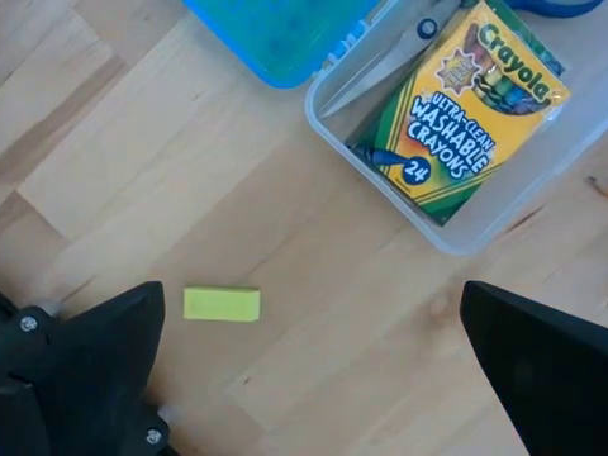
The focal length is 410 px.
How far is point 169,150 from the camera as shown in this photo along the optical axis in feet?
0.831

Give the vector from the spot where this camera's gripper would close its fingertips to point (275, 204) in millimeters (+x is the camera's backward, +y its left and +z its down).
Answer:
(-156, 20, -35)

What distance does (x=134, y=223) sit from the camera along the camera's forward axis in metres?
0.259

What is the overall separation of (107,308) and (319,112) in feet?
0.648

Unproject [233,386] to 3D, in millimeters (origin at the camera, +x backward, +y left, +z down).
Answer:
(-285, 50, 112)

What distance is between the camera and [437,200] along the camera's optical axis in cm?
24.2

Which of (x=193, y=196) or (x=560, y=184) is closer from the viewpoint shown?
(x=193, y=196)

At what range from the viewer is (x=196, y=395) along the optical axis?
0.929ft

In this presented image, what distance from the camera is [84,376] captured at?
72 millimetres

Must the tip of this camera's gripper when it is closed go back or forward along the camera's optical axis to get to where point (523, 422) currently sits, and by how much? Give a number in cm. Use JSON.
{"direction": "back", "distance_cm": 2.2}

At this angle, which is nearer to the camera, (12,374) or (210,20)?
(12,374)

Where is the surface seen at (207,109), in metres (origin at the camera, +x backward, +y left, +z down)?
(-0.252, 0.060, -0.074)

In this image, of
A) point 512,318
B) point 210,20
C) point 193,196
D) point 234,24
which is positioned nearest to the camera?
point 512,318

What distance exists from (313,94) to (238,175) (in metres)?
0.071

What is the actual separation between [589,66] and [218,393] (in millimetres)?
321

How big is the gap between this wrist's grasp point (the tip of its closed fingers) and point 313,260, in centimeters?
16.5

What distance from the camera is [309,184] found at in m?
0.266

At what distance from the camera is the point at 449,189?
23.9 centimetres

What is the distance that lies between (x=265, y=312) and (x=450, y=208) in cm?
13.5

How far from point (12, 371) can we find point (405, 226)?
247mm

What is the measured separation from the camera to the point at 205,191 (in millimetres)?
260

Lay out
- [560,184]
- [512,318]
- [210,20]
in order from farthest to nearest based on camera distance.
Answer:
[560,184] → [210,20] → [512,318]

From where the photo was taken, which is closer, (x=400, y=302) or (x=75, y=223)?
(x=75, y=223)

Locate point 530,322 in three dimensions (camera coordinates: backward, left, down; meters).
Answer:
(-0.085, -0.045, 0.019)

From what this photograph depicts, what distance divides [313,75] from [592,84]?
6.98 inches

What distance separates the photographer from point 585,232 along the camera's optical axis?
29.0 centimetres

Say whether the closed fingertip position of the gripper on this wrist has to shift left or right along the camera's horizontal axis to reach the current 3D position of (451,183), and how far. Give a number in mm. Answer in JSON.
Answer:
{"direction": "right", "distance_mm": 81}
